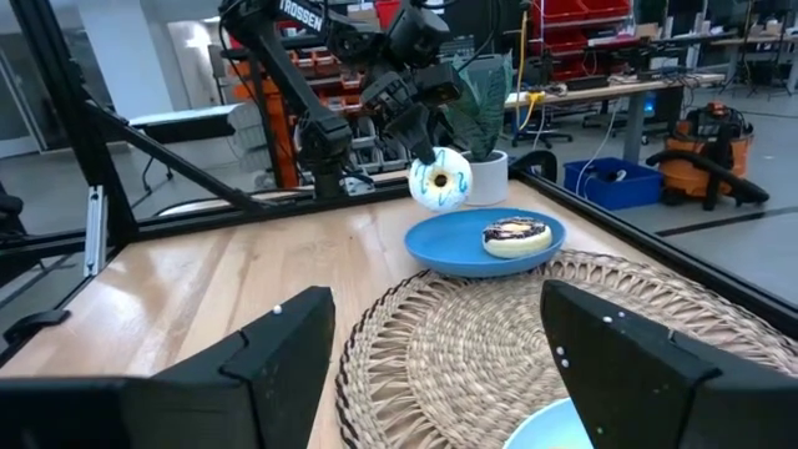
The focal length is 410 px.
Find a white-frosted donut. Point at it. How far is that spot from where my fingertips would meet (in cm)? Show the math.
Where the fingertips would meet: at (440, 296), depth ~ 10.9 cm
White-frosted donut: at (516, 237), depth ~ 46.9 cm
Ahead = object depth - fingertip depth = 46.9 - 10.9 = 36.0 cm
Right of the fingertips ~ 12.4 cm
Down from the fingertips ~ -0.6 cm
Straight-line distance = sqrt(ahead**2 + right**2 + down**2) = sqrt(36.0**2 + 12.4**2 + (-0.6)**2) = 38.1 cm
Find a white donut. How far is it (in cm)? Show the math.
Location: (442, 178)
Opposite edges: (440, 147), (440, 211)
Size in the image = 211 - 147 = 64 px
Physical size ~ 8.2 cm
Distance from the camera = focal length * physical size / size in the image = 410 * 8.2 / 64 = 52.5 cm
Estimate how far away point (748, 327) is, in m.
0.347
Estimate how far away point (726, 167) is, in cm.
246.4
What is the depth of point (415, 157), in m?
0.534
